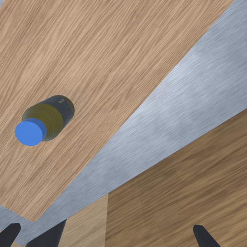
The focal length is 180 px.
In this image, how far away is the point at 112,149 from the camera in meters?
0.343

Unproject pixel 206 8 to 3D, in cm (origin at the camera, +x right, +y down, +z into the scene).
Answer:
(12.5, -17.4, 27.2)

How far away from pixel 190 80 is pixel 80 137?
0.722ft

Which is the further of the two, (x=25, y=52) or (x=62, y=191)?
(x=62, y=191)

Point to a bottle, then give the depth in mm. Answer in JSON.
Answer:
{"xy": [44, 120], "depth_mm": 217}

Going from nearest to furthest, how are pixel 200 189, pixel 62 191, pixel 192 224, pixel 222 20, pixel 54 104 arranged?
1. pixel 54 104
2. pixel 222 20
3. pixel 62 191
4. pixel 192 224
5. pixel 200 189

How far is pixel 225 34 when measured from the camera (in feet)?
0.939

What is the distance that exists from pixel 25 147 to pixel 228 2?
413mm

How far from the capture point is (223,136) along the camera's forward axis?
78.3cm

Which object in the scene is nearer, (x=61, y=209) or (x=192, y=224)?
(x=61, y=209)

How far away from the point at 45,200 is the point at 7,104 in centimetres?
20.7

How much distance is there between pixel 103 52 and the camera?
28.7 centimetres

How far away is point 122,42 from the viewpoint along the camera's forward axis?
0.283 meters

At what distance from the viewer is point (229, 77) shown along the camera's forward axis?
1.009ft

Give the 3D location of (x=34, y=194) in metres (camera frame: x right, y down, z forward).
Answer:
(-0.184, 0.146, 0.367)

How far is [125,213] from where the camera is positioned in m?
0.762

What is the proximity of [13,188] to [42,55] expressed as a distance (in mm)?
266

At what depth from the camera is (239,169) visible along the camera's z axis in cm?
59.9
